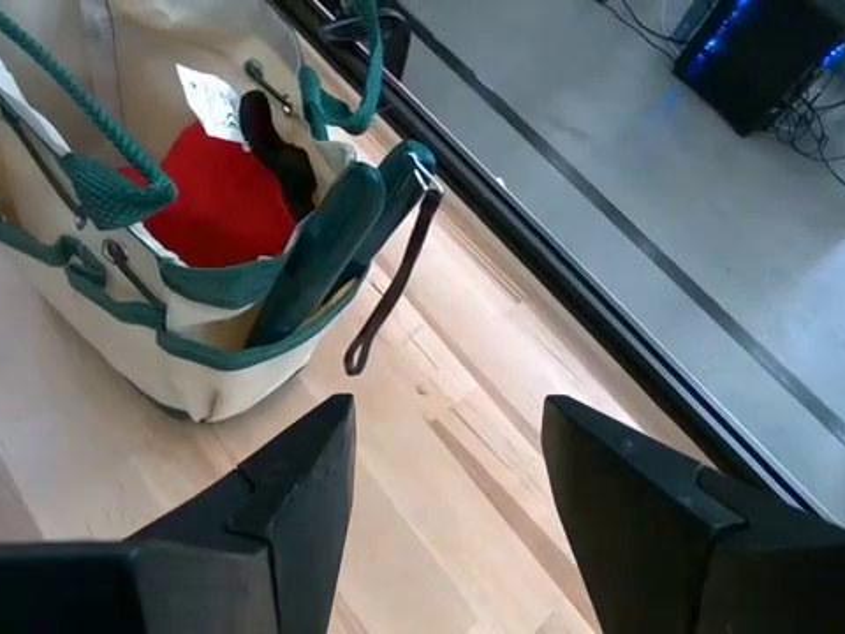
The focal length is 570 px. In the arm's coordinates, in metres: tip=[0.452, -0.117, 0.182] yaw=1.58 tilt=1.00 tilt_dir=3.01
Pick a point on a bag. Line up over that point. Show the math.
Bag: pixel (166, 314)
Going straight down, the gripper lands at: (343, 598)
Offset right in the image ≈ -0.078 m
Offset up in the image ≈ 0.066 m
Image right, in the arm's axes = (cos(yaw), sin(yaw)) = (cos(1.58), sin(1.58)) = (-0.009, 1.000)
Image up, in the arm's axes = (-sin(yaw), cos(yaw)) = (-1.000, -0.009)
Move = offset right × image right + offset up × image up = -0.078 × (-0.009, 1.000) + 0.066 × (-1.000, -0.009) = (-0.065, -0.079) m
Goal = tip + move = (0.452, -0.117) + (-0.065, -0.079) = (0.387, -0.196) m
Length of the move = √((-0.065)² + (-0.079)²) = 0.102 m
Lined up to begin with (within 0.02 m)? 0.102 ≥ 0.02, so no
